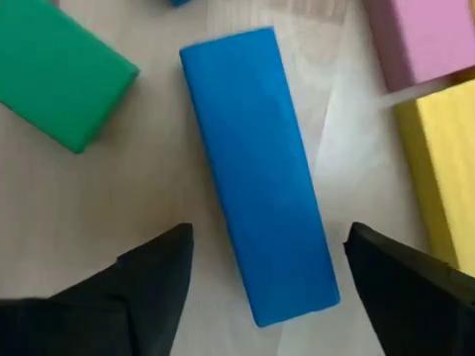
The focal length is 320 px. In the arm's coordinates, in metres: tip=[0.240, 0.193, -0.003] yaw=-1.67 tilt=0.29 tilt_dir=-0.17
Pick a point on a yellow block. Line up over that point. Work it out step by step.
Yellow block: pixel (465, 183)
Where the gripper would land: (275, 234)
Gap right in the image ≈ 0.062 m
Gap up in the image ≈ 0.018 m
Image right, in the arm's axes = (cos(yaw), sin(yaw)) = (cos(-1.67), sin(-1.67)) = (-0.099, -0.995)
Image up, in the arm's axes = (-sin(yaw), cos(yaw)) = (0.995, -0.099)
Move = gap right × image right + gap up × image up = 0.062 × (-0.099, -0.995) + 0.018 × (0.995, -0.099) = (0.012, -0.063) m
New position = tip + move = (0.240, 0.193) + (0.012, -0.063) = (0.252, 0.130) m
Distance to move = √(0.012² + (-0.063)²) = 0.064 m
Lined up to begin with (within 0.02 m)? 0.064 ≥ 0.02, so no
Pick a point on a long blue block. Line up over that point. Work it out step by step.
Long blue block: pixel (257, 168)
Where the gripper would land: (275, 234)
Gap right in the image ≈ -0.007 m
Gap up in the image ≈ 0.022 m
Image right, in the arm's axes = (cos(yaw), sin(yaw)) = (cos(-1.67), sin(-1.67)) = (-0.099, -0.995)
Image up, in the arm's axes = (-sin(yaw), cos(yaw)) = (0.995, -0.099)
Move = gap right × image right + gap up × image up = -0.007 × (-0.099, -0.995) + 0.022 × (0.995, -0.099) = (0.023, 0.005) m
New position = tip + move = (0.240, 0.193) + (0.023, 0.005) = (0.263, 0.198) m
Distance to move = √(0.023² + 0.005²) = 0.024 m
Lined up to begin with (within 0.02 m)? 0.024 ≥ 0.02, so no
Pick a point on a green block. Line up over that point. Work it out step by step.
Green block: pixel (46, 73)
Where the gripper would land: (275, 234)
Gap right in the image ≈ -0.066 m
Gap up in the image ≈ 0.049 m
Image right, in the arm's axes = (cos(yaw), sin(yaw)) = (cos(-1.67), sin(-1.67)) = (-0.099, -0.995)
Image up, in the arm's axes = (-sin(yaw), cos(yaw)) = (0.995, -0.099)
Move = gap right × image right + gap up × image up = -0.066 × (-0.099, -0.995) + 0.049 × (0.995, -0.099) = (0.055, 0.061) m
New position = tip + move = (0.240, 0.193) + (0.055, 0.061) = (0.295, 0.254) m
Distance to move = √(0.055² + 0.061²) = 0.082 m
Lined up to begin with (within 0.02 m)? 0.082 ≥ 0.02, so no
